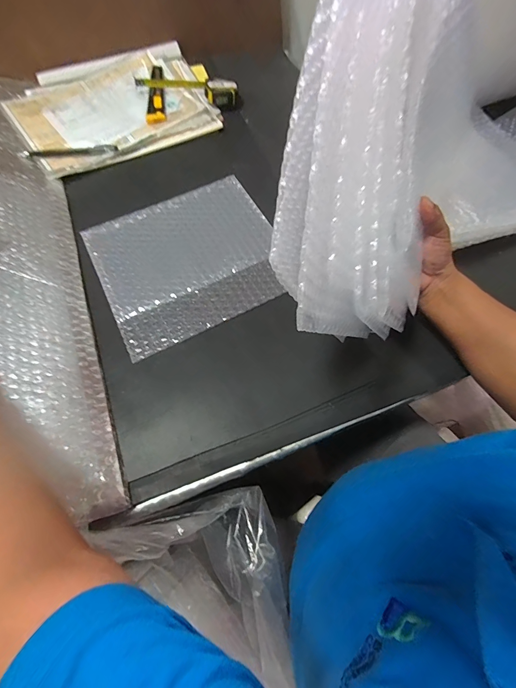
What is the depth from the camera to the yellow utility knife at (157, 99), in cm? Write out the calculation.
Edge pixels: (156, 65), (156, 124)
Real size across the line of sight: about 11.0 cm
Size in pixels = 124 - 65 = 59 px
Focal length: about 340 px
Depth = focal length * real size / size in pixels = 340 * 11.0 / 59 = 63.4 cm
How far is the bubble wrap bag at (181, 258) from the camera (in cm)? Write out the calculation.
Edge pixels: (105, 297), (272, 230)
Real size across the line of sight: about 25.5 cm
Size in pixels = sqrt((272 - 105)^2 + (297 - 230)^2) = 180 px
Depth = focal length * real size / size in pixels = 340 * 25.5 / 180 = 48.2 cm
